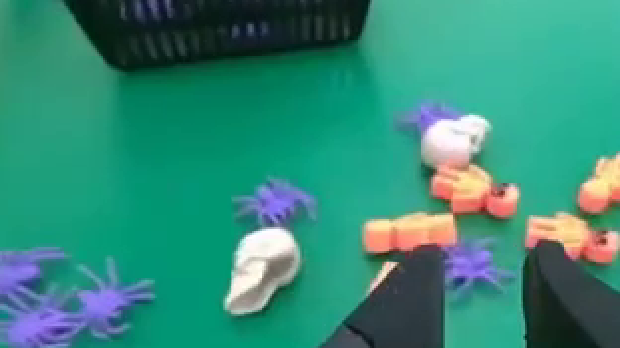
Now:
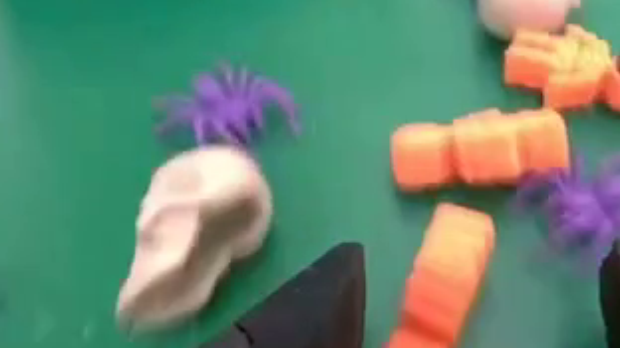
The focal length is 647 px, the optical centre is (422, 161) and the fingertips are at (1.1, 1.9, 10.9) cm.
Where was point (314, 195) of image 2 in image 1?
[320, 255]
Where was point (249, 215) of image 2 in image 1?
[289, 264]
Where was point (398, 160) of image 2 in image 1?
[366, 238]
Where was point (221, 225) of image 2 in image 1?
[276, 268]
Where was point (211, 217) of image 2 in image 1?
[272, 264]
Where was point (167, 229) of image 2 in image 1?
[251, 269]
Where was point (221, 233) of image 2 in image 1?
[275, 273]
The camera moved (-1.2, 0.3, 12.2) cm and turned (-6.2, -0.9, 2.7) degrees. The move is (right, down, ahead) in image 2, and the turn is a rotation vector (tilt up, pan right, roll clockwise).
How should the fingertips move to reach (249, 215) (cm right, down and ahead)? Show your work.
Match in image 1: (289, 264)
Lens distortion: small
Corrected for the turn = (289, 264) rotated by (6.2, 0.9, -2.7) degrees = (304, 199)
Parallax in x = 304 - 249 = 55 px
Pixels from centre = 304 - 422 = -118 px
Depth = (focal length * move right - pixels from centre * move ahead) / parallax = (647 * (-1.2) - (-118) * 12.2) / 55 = (-776.4 - (-1439.6)) / 55 = 663.2 / 55 = 12.1 cm
Right of the camera = (x - centre x) * depth / focal length = (249 - 422) * 12.1 / 647 = -3.2 cm
Down from the camera = (y - centre y) * depth / focal length = (215 - 161) * 12.1 / 647 = 1.0 cm
From the fingertips = (right, down, depth) - fingertips = (-3.2, 1.0, 12.1) - (1.1, 1.9, 10.9) = (-4.3, -0.9, 1.2) cm
Would the fingertips close on that exact spot? maybe
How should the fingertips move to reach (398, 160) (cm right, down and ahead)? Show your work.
Match in image 1: (366, 238)
Lens distortion: small, but the point shifts too little to triangulate reliably
Depth by eye ≈ 13.1 cm
Right of the camera = (x - centre x) * depth / focal length = (398 - 422) * 13.1 / 647 = -0.5 cm
Down from the camera = (y - centre y) * depth / focal length = (160 - 161) * 13.1 / 647 = 0.0 cm
From the fingertips = (right, down, depth) - fingertips = (-0.5, 0.0, 13.1) - (1.1, 1.9, 10.9) = (-1.6, -1.9, 2.2) cm
Would the fingertips close on that exact spot? no
